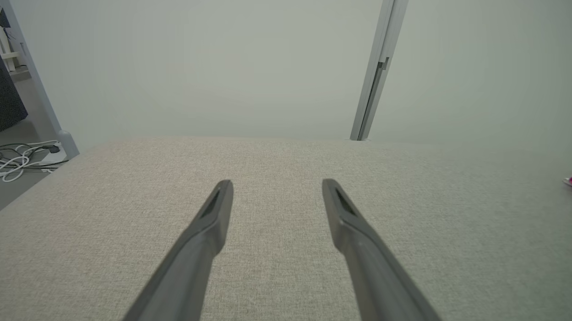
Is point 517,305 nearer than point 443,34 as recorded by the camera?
Yes

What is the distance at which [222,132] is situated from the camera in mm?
721

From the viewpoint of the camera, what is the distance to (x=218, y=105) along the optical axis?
671mm

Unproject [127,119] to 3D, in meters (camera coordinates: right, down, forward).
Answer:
(-0.493, -0.129, 0.681)

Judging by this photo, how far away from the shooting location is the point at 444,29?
1.906ft

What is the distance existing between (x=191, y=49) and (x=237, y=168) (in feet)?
1.410

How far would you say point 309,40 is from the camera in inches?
23.04

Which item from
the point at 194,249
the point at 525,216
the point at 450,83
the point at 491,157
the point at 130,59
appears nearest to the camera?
the point at 194,249

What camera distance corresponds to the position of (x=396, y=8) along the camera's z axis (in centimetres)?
54.7

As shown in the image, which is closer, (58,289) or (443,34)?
(58,289)

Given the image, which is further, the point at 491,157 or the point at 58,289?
the point at 491,157

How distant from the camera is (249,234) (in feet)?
0.773

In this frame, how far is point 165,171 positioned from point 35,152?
140.9 cm

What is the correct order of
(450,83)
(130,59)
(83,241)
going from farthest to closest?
(450,83) → (130,59) → (83,241)

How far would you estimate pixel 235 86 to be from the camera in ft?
2.109

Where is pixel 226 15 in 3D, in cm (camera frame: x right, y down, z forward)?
(-14.9, -36.3, 54.5)

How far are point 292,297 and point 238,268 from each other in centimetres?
5.3

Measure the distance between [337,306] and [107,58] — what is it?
770 millimetres

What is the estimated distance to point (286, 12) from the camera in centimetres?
54.8

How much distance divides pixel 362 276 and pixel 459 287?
0.672 feet

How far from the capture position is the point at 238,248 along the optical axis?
0.726 feet

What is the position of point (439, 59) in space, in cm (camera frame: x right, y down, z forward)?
(43.5, -28.6, 62.5)

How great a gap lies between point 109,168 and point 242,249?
0.268m
